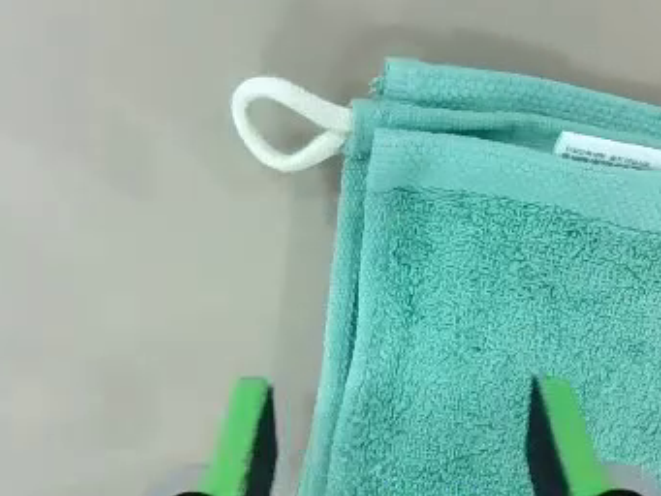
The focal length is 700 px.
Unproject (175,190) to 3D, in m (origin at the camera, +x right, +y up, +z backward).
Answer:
(-0.047, 0.017, -0.210)

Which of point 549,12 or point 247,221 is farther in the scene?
point 247,221

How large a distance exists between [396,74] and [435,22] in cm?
2.3

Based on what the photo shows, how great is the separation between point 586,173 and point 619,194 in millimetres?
11

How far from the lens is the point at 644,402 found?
0.190m

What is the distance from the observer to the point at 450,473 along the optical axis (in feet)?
0.687

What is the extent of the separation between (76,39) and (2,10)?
2.8 cm

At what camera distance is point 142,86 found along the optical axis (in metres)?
0.199

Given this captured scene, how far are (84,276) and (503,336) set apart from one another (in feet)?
0.447

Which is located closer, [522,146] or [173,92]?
[522,146]

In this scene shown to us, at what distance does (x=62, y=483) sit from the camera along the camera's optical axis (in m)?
0.270

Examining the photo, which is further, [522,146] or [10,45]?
[10,45]

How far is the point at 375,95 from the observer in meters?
0.183

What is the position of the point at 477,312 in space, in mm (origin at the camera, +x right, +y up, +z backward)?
(40, -18, -190)

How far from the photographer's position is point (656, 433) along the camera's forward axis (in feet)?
0.629

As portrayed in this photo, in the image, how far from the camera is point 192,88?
0.197 metres

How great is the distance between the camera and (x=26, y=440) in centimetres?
26.3

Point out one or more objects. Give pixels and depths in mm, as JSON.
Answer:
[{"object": "green towel", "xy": [617, 320], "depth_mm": 185}]
